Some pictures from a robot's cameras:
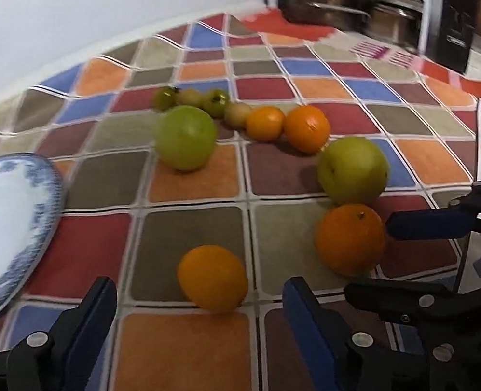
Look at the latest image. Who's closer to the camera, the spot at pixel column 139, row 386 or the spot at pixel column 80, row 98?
spot at pixel column 139, row 386
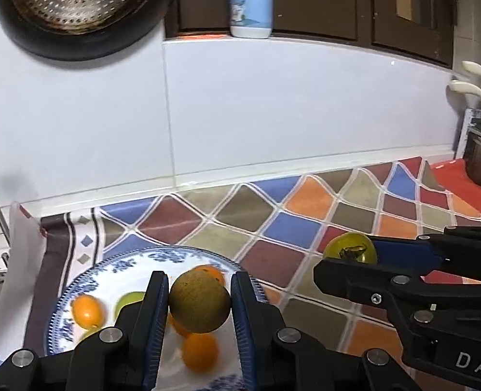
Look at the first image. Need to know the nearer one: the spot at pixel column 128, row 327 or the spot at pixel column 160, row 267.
spot at pixel column 128, row 327
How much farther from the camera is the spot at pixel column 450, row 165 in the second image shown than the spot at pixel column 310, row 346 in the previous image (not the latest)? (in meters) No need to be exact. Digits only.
0.52
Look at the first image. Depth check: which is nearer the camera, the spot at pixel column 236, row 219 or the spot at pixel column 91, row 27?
spot at pixel column 236, row 219
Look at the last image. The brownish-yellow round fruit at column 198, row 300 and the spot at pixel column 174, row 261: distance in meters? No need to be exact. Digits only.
0.23
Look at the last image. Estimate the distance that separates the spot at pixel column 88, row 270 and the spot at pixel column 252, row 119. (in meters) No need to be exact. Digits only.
0.29
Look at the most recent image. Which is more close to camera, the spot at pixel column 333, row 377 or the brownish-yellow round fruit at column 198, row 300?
spot at pixel column 333, row 377
